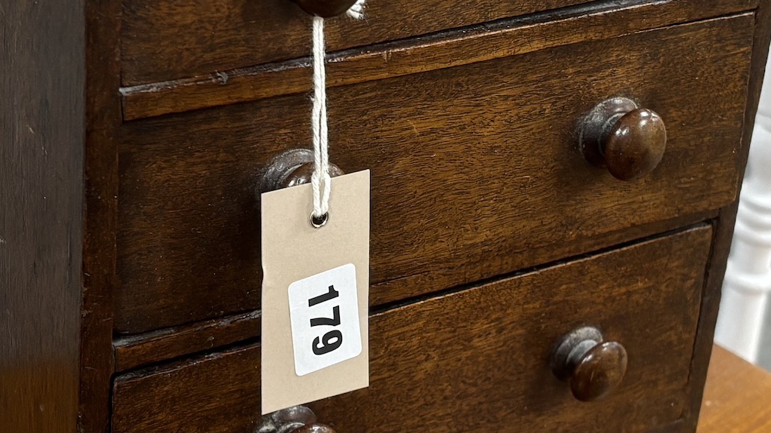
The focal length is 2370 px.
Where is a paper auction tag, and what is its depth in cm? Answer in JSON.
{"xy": [314, 294], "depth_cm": 93.4}
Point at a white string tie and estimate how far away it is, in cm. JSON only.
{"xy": [320, 134], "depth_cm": 90.9}
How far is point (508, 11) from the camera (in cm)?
94.8
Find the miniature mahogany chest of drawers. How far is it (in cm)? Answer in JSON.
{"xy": [186, 87], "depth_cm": 88.2}
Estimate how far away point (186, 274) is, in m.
0.922
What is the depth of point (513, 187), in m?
0.991
